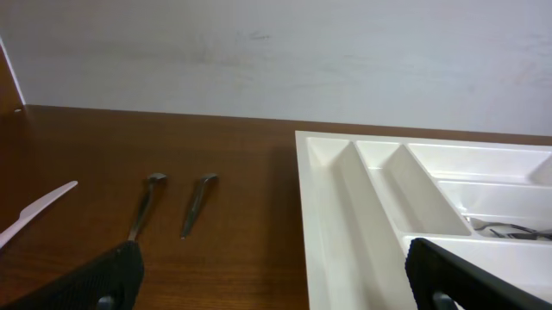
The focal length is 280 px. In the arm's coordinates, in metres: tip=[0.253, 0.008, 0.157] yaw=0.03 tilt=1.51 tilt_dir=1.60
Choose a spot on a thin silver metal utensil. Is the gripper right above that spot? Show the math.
Thin silver metal utensil: at (210, 176)
Where the gripper would land: below the picture
Gap right in the picture ≈ -0.091 m
Gap up in the picture ≈ 0.282 m
Picture right, in the arm's axes = (cos(yaw), sin(yaw)) = (cos(0.03), sin(0.03)) = (1.000, 0.030)
Picture up, in the arm's axes = (-sin(yaw), cos(yaw)) = (-0.030, 1.000)
Move = gap right × picture right + gap up × picture up = -0.091 × (1.000, 0.030) + 0.282 × (-0.030, 1.000) = (-0.099, 0.279) m
Target = tip + move = (0.253, 0.008) + (-0.099, 0.279) = (0.154, 0.287) m
Length of the move = √((-0.099)² + 0.279²) = 0.296 m
Lined up (within 0.02 m)? 0.296 ≥ 0.02, so no
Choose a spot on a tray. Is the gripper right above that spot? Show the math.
Tray: at (393, 189)
Where the gripper would land: below the picture
Gap right in the picture ≈ 0.189 m
Gap up in the picture ≈ 0.282 m
Picture right, in the arm's axes = (cos(yaw), sin(yaw)) = (cos(0.03), sin(0.03)) = (1.000, 0.030)
Picture up, in the arm's axes = (-sin(yaw), cos(yaw)) = (-0.030, 1.000)
Move = gap right × picture right + gap up × picture up = 0.189 × (1.000, 0.030) + 0.282 × (-0.030, 1.000) = (0.181, 0.288) m
Target = tip + move = (0.253, 0.008) + (0.181, 0.288) = (0.434, 0.296) m
Length of the move = √(0.181² + 0.288²) = 0.340 m
Lined up (within 0.02 m)? 0.340 ≥ 0.02, so no
